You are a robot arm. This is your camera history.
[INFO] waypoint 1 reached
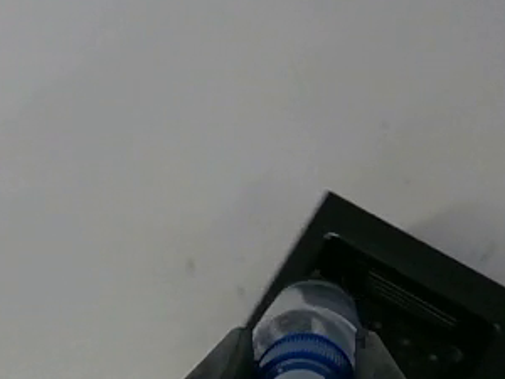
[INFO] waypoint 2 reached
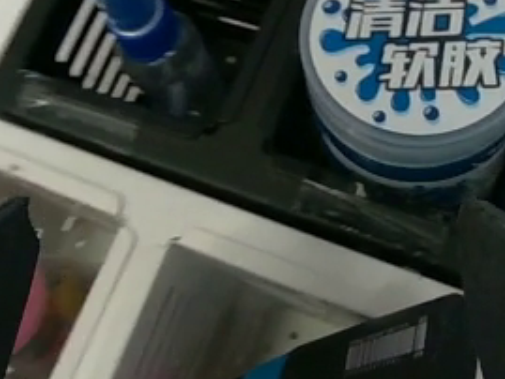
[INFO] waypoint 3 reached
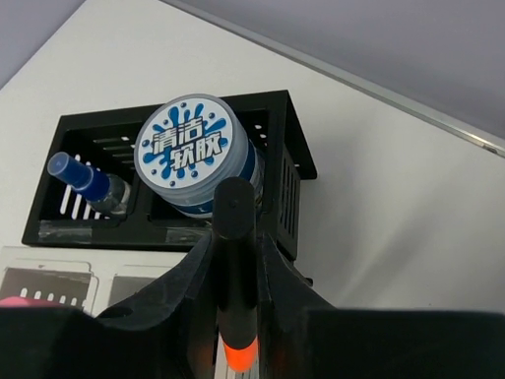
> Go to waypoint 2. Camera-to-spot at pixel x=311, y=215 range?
21.9 cm
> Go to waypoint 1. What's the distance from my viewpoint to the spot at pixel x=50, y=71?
46.7 cm
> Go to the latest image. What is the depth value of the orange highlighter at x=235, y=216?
11.3 cm
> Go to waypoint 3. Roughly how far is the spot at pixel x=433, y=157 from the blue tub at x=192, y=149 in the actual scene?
23.2 cm
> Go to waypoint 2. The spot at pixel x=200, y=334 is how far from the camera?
27.0 cm
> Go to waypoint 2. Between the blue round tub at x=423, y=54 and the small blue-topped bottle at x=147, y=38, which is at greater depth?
The small blue-topped bottle
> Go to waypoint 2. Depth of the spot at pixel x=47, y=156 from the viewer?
23.9 cm
